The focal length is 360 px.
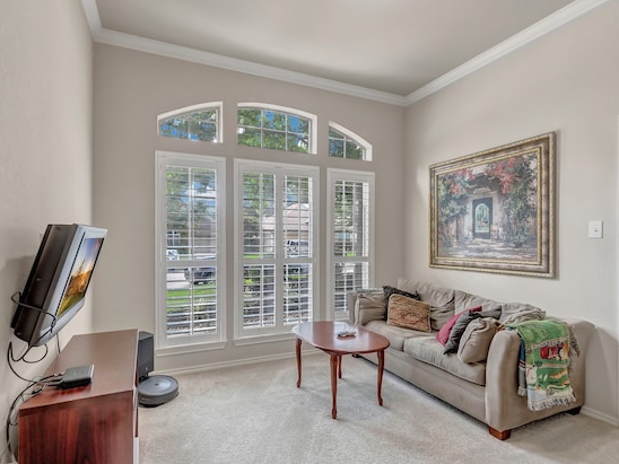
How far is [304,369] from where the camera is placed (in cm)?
352

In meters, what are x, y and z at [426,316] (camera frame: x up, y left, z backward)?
(-0.83, -1.15, -3.53)

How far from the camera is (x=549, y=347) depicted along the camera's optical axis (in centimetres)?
239

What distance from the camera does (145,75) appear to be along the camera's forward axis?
10.8 feet

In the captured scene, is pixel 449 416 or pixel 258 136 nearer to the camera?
pixel 449 416

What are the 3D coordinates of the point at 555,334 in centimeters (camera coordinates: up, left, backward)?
(-69, -165, -243)

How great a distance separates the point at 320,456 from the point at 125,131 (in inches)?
120

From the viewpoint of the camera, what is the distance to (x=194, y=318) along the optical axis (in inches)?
136

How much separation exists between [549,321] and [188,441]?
256 cm

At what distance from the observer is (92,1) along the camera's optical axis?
2648 millimetres

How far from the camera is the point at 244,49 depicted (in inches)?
133

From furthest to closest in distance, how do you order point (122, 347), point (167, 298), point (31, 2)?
point (167, 298)
point (122, 347)
point (31, 2)

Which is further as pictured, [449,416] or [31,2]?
[449,416]

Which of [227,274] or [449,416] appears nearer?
[449,416]

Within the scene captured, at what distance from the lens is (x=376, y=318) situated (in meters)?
3.71

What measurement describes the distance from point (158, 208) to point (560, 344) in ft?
11.1

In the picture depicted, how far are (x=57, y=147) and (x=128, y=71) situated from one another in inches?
64.8

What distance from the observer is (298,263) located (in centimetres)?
395

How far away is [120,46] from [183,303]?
2.43 m

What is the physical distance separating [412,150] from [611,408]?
10.2 ft

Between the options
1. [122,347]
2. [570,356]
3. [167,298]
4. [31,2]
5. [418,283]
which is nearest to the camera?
[31,2]

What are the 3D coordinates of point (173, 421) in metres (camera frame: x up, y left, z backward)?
(-1.34, 0.97, -2.50)

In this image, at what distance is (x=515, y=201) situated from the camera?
3239 mm
